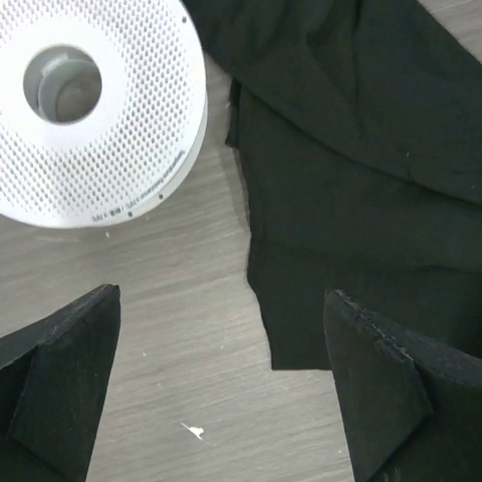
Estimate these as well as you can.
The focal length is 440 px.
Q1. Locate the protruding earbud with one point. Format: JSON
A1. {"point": null}

